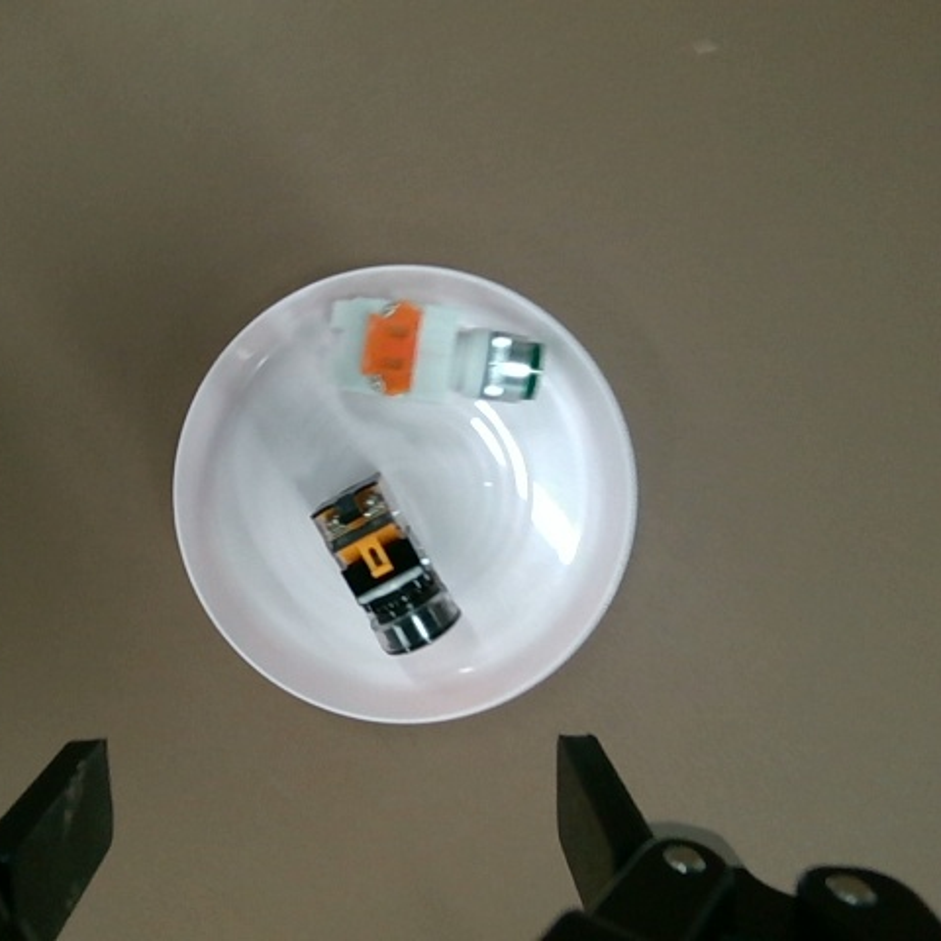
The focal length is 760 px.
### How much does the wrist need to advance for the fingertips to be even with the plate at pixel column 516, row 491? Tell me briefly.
The approach-axis offset between the TCP and the plate at pixel column 516, row 491 is 15.3cm.

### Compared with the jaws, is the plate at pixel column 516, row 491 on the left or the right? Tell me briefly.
Measured against the claw, the plate at pixel column 516, row 491 lies right.

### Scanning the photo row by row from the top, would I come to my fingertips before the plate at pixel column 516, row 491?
No.

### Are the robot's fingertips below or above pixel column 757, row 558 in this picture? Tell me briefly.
In the picture, the robot's fingertips are below pixel column 757, row 558.

